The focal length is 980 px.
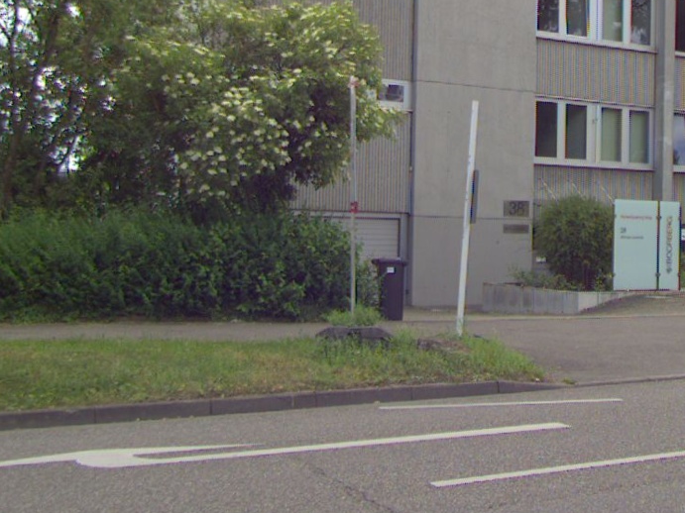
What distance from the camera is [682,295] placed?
17.4m

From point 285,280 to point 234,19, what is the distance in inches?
161

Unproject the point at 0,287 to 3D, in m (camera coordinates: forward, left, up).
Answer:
(13.61, 4.59, -0.40)

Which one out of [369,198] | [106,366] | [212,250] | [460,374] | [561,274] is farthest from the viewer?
[369,198]

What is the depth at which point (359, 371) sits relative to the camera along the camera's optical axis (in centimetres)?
949

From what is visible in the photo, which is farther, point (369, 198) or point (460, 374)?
point (369, 198)

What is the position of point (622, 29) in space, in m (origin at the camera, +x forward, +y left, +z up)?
(26.59, -7.83, 6.12)

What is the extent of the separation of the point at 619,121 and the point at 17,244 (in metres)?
18.2

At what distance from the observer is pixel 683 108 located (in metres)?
31.5

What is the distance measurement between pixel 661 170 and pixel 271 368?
20270 millimetres

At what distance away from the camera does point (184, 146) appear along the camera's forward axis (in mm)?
14240

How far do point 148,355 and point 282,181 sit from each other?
9187 mm

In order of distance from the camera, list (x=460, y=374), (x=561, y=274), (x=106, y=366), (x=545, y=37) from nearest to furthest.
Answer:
(x=106, y=366) < (x=460, y=374) < (x=561, y=274) < (x=545, y=37)

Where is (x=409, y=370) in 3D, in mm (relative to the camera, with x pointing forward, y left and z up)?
(9698, -678, -1088)

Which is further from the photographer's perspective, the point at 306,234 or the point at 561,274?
the point at 561,274

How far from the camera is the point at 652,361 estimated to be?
11018 mm

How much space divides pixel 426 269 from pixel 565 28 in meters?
7.60

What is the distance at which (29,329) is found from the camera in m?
10.5

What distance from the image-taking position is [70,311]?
13.2 meters

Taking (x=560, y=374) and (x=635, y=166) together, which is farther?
(x=635, y=166)

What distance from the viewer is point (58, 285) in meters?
13.8

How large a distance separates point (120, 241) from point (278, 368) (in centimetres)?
514

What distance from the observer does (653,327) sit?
13244 mm
